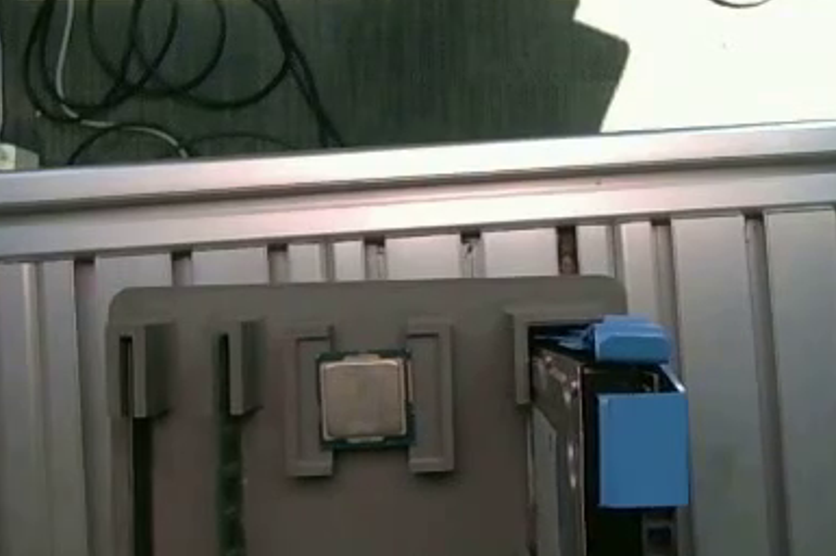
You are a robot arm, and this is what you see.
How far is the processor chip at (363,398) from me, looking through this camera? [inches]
Around 13.1 in

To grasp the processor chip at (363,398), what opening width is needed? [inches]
Around 1.4 in

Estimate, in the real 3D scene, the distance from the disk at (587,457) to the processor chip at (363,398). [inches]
Around 6.0 in

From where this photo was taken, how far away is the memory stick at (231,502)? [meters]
Around 0.326 m

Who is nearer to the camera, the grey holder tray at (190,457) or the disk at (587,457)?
The disk

